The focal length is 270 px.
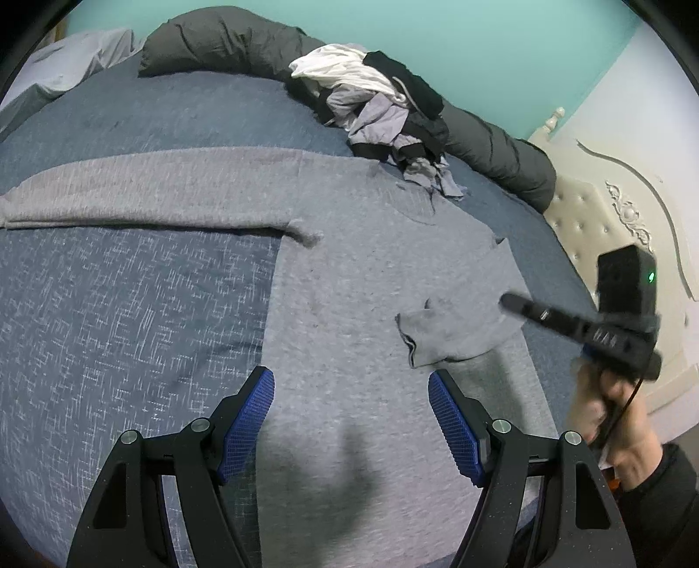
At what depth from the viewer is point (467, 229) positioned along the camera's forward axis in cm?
52.6

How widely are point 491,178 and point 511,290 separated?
69.3 cm

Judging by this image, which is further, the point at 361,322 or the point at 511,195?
the point at 511,195

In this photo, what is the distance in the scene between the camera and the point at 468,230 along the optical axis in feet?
1.725

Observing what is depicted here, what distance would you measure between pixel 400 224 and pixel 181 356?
363mm

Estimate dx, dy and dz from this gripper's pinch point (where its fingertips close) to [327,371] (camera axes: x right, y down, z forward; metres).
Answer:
(-0.021, 0.035, 0.114)

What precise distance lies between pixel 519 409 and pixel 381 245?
328 millimetres

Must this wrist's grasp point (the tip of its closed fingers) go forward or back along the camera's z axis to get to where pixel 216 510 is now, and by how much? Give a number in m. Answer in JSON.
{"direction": "back", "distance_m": 0.086}

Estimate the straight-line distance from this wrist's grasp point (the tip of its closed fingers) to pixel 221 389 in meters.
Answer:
0.131

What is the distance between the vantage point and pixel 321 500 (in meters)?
0.172

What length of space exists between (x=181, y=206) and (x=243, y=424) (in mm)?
269

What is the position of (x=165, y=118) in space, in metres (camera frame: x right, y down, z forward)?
(-0.345, -0.334, 0.329)

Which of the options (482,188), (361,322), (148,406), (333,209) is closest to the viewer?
(148,406)

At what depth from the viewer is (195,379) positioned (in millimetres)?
189

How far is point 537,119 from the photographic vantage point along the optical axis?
919mm

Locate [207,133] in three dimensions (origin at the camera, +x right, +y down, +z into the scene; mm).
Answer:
(-246, -283, 354)

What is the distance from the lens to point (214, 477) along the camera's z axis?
5.9 centimetres

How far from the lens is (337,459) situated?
0.655ft

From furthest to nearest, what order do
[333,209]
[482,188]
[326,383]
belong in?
[482,188]
[333,209]
[326,383]

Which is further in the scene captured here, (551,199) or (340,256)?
(551,199)

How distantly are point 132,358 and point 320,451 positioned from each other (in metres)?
0.177

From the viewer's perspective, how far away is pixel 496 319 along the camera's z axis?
409 mm

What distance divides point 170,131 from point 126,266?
29.3cm

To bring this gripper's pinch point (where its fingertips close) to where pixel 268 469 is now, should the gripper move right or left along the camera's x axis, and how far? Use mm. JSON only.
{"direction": "left", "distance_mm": 63}

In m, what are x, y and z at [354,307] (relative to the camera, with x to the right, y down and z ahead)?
(0.004, 0.012, 0.299)

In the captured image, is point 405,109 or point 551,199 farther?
point 551,199

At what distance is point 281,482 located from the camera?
0.555 feet
